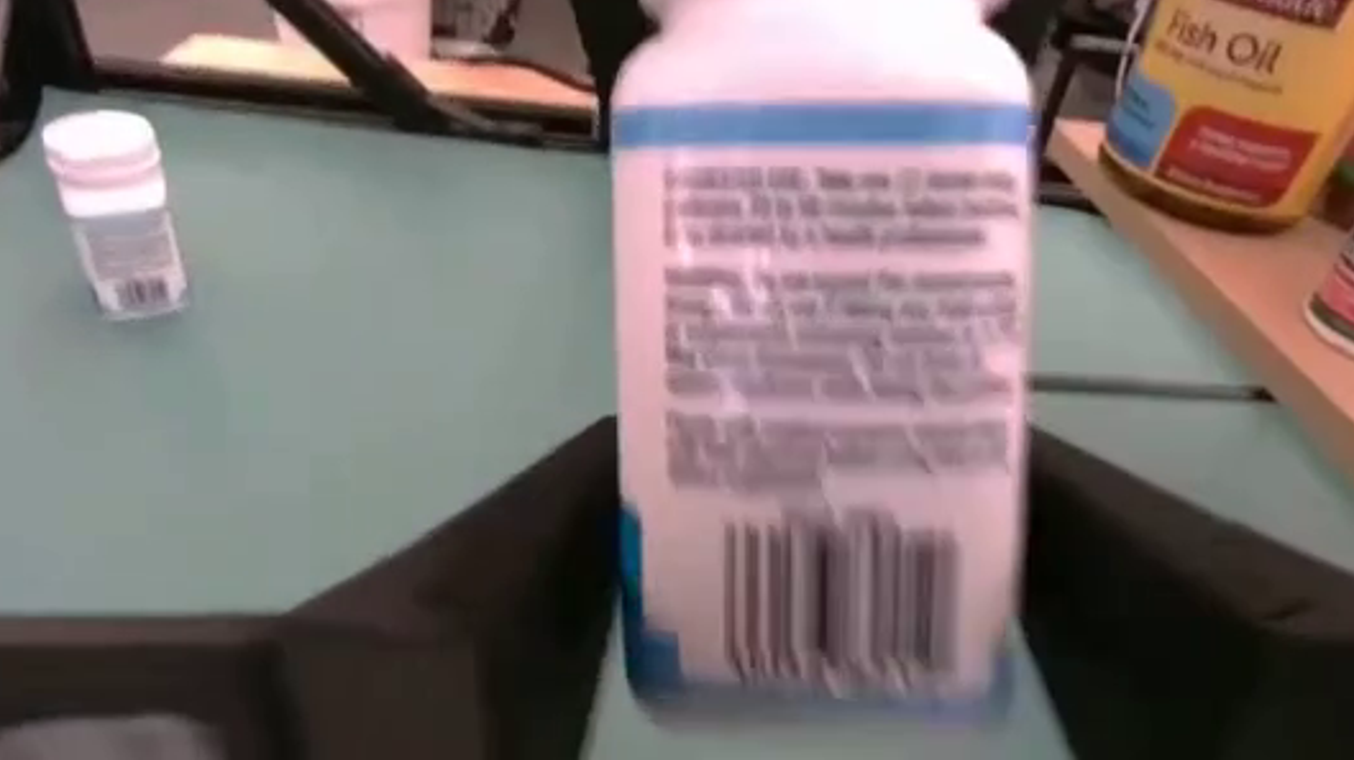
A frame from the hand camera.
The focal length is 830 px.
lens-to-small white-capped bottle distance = 35 centimeters
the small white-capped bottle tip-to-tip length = 9 centimeters
